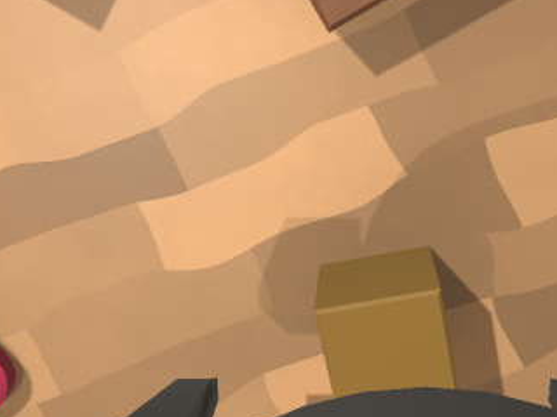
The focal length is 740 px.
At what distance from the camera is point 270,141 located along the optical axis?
0.626ft

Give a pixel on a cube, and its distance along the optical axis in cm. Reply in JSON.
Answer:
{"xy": [383, 324], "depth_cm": 17.1}

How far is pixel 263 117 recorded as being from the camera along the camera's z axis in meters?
0.19

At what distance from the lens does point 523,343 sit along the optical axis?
0.659 ft

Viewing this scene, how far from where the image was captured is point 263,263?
0.20 m

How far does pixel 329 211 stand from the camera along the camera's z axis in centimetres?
19.5

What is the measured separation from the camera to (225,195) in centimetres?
19.6

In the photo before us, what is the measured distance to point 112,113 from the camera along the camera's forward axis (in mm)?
193

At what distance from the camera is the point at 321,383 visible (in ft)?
0.69
